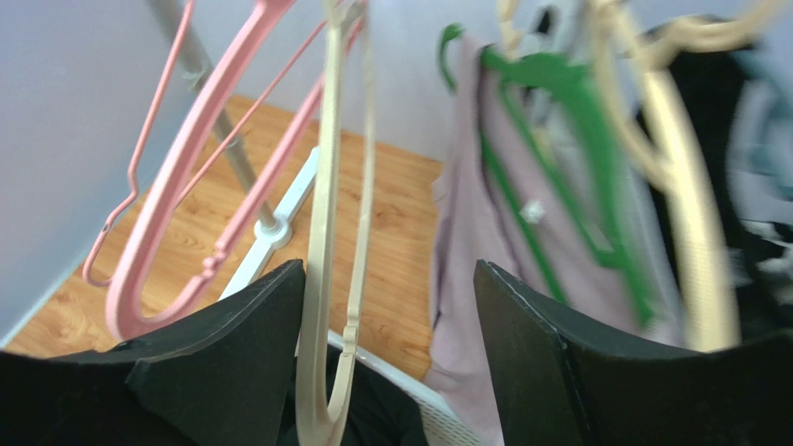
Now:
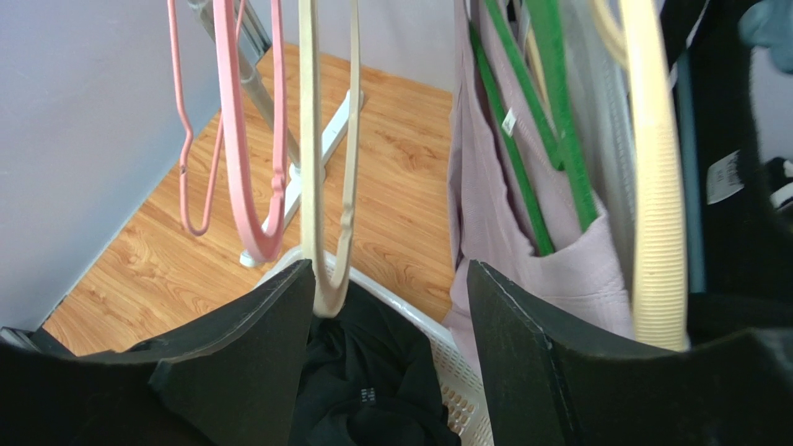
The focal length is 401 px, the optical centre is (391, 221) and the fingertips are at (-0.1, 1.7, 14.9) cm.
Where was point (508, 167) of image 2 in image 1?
[517, 246]
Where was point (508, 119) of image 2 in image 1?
[532, 209]
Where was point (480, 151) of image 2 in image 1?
[479, 225]
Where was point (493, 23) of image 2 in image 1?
[510, 119]
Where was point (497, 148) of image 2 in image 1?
[502, 226]
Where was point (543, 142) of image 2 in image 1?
[583, 240]
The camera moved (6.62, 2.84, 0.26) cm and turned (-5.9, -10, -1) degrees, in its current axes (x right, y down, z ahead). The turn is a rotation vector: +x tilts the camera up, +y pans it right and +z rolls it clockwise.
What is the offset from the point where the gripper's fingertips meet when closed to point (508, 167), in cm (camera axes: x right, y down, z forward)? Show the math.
Match in image 1: (517, 246)
Lens distortion: small
Without the rotation = (517, 246) rotated by (5.9, 10, 1) degrees = (599, 208)
Shift in x = 599 - 508 = 91 px
Pixels from centre = 599 - 391 = 208 px
Depth = (focal length * move right - pixels from centre * move ahead) / shift = (401 * 6.62 - 208 * 0.26) / 91 = (2654.62 - 54.08) / 91 = 2600.54 / 91 = 28.6 cm
Right of the camera = (x - centre x) * depth / focal length = (508 - 391) * 28.6 / 401 = 8.3 cm
Down from the camera = (y - centre y) * depth / focal length = (167 - 221) * 28.6 / 401 = -3.9 cm
Offset = (right, down, depth) - fingertips = (8.3, -3.9, 28.6) - (-0.1, 1.7, 14.9) = (8.4, -5.6, 13.7) cm
If I closed now, would that point be between the fingertips? no
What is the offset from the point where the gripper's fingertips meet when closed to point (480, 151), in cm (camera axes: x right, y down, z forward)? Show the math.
Match in image 1: (479, 225)
Lens distortion: small
Without the rotation = (479, 225) rotated by (5.9, 10, 1) degrees = (557, 185)
Shift in x = 557 - 480 = 77 px
Pixels from centre = 557 - 391 = 166 px
Depth = (focal length * move right - pixels from centre * move ahead) / shift = (401 * 6.62 - 166 * 0.26) / 77 = (2654.62 - 43.16) / 77 = 2611.46 / 77 = 33.9 cm
Right of the camera = (x - centre x) * depth / focal length = (480 - 391) * 33.9 / 401 = 7.5 cm
Down from the camera = (y - centre y) * depth / focal length = (151 - 221) * 33.9 / 401 = -5.9 cm
Offset = (right, down, depth) - fingertips = (7.5, -5.9, 33.9) - (-0.1, 1.7, 14.9) = (7.6, -7.6, 19.0) cm
If I closed now, would that point be between the fingertips? no
